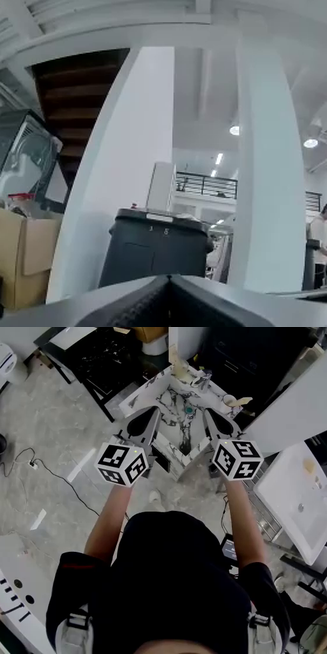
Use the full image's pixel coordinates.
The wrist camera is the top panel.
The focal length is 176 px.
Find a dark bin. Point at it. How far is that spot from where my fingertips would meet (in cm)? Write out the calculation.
Where the fingertips would meet: pixel (177, 268), depth ≈ 11.0 cm
Dark bin: pixel (149, 249), depth ≈ 85.3 cm
Forward = object depth - fingertip depth = 85.3 - 11.0 = 74.3 cm
Right of the fingertips ≈ -8.7 cm
Down from the fingertips ≈ 25.4 cm
Total distance = √(forward² + right² + down²) = √(74.3² + (-8.7)² + 25.4²) = 79.0 cm
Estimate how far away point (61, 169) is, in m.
2.584
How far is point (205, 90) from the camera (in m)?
4.541
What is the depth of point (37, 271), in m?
0.693
